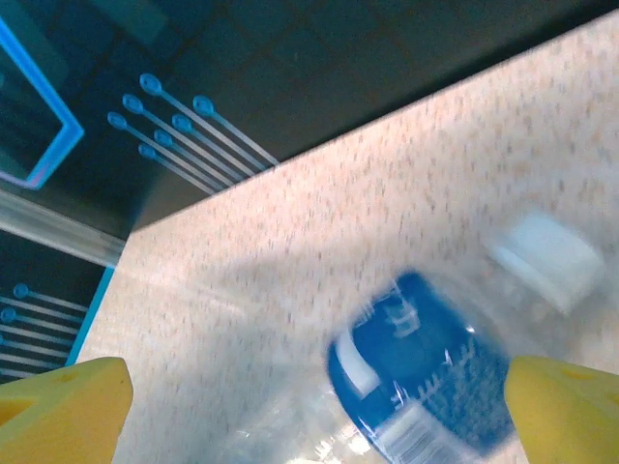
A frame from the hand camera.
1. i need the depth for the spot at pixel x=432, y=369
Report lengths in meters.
0.132 m.
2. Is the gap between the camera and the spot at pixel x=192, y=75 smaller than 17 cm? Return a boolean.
False
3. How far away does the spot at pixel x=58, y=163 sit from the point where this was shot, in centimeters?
44.2 cm.
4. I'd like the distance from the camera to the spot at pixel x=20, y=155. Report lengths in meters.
0.439 m.
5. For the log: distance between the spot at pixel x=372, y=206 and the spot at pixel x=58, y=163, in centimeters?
39.7 cm.
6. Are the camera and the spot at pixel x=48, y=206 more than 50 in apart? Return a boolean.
False
